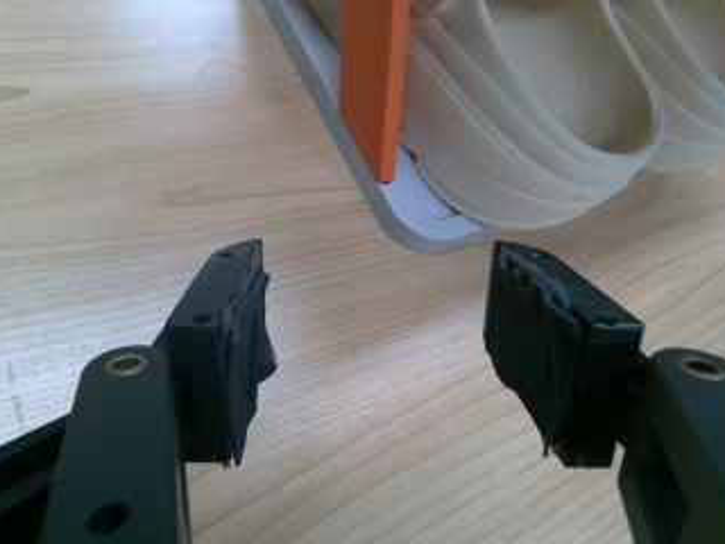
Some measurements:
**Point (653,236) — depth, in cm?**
Somewhere near 26.6 cm.

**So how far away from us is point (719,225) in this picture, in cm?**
Somewhere near 29.3 cm.

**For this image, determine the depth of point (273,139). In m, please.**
Roughly 0.199 m from the viewpoint.

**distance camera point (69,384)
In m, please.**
Close to 0.137 m.

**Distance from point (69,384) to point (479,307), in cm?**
About 15.0 cm, straight-line.

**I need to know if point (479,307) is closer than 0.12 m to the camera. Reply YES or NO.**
NO

